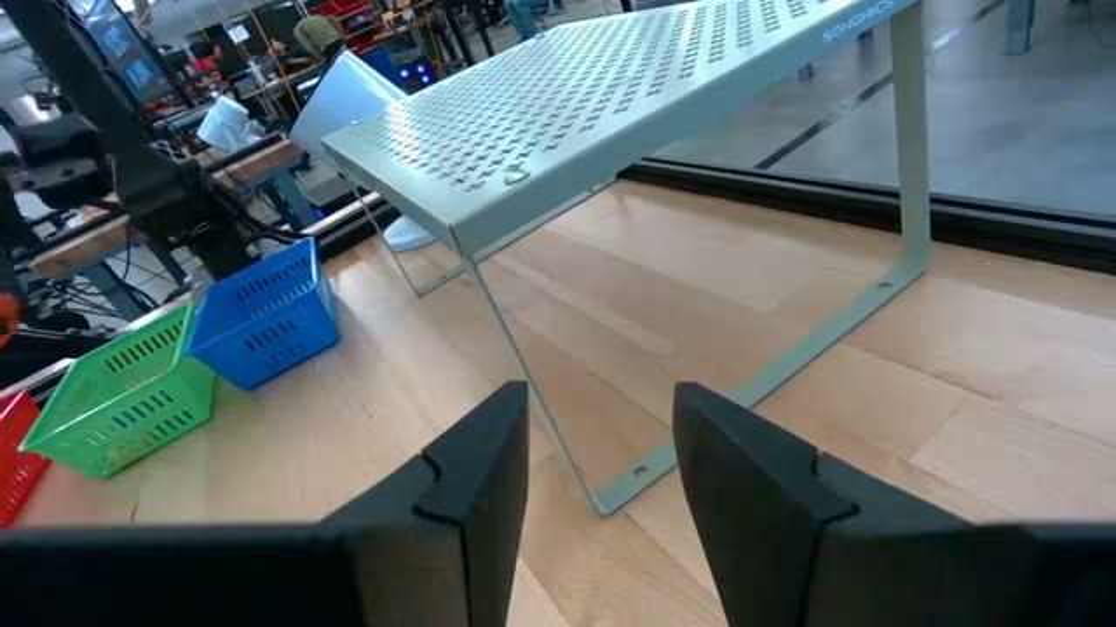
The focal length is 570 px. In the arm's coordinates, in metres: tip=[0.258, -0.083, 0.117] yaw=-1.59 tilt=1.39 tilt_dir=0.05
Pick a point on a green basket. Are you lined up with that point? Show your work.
Green basket: at (133, 394)
Spot straight below the gripper: below the picture
Gap right in the picture: about -0.370 m
Gap up in the picture: about 0.236 m
Picture right, in the arm's axes = (cos(yaw), sin(yaw)) = (cos(-1.59), sin(-1.59)) = (-0.019, -1.000)
Picture up, in the arm's axes = (-sin(yaw), cos(yaw)) = (1.000, -0.019)
Move = gap right * picture right + gap up * picture up = -0.370 * (-0.019, -1.000) + 0.236 * (1.000, -0.019) = (0.243, 0.366) m
Goal = tip + move = (0.258, -0.083) + (0.243, 0.366) = (0.501, 0.283) m
Length of the move = sqrt(0.243^2 + 0.366^2) = 0.439 m
Lined up (within 0.02 m)? 0.439 >= 0.02, so no
